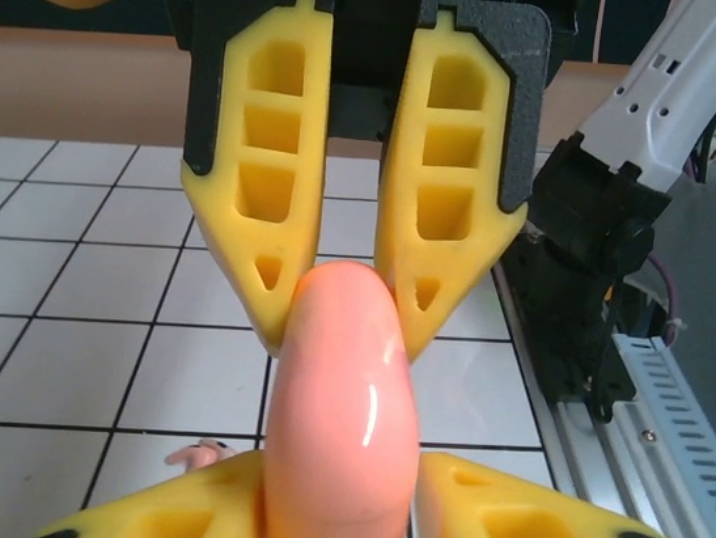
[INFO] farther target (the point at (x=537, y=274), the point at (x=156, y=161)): The point at (x=156, y=161).
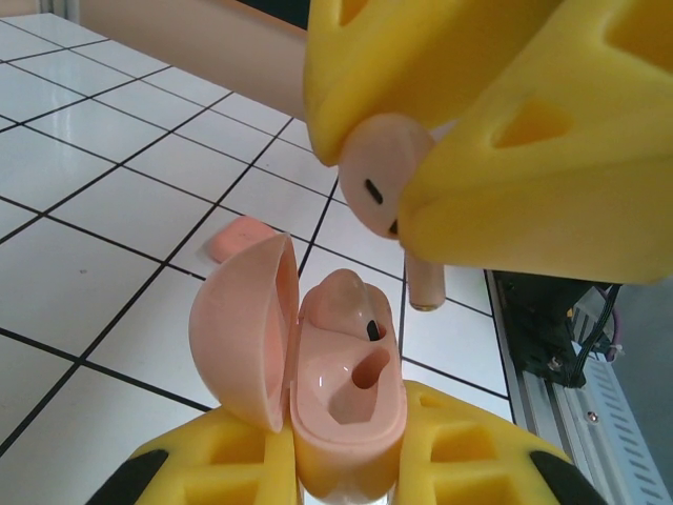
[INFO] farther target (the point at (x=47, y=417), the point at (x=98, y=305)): The point at (x=98, y=305).
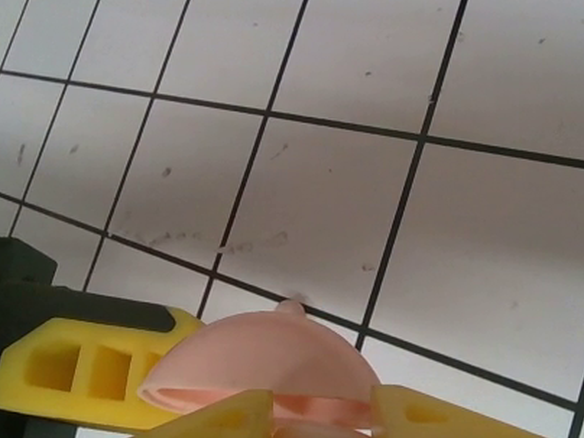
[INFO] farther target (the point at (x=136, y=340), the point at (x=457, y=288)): The point at (x=457, y=288).
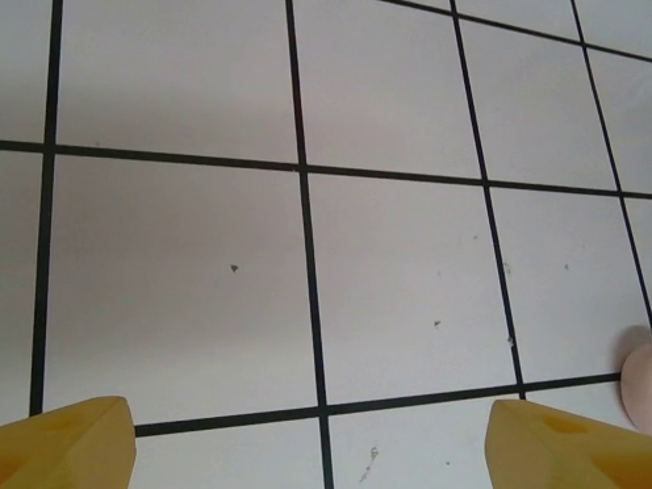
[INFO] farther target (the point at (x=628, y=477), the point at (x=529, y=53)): The point at (x=529, y=53).
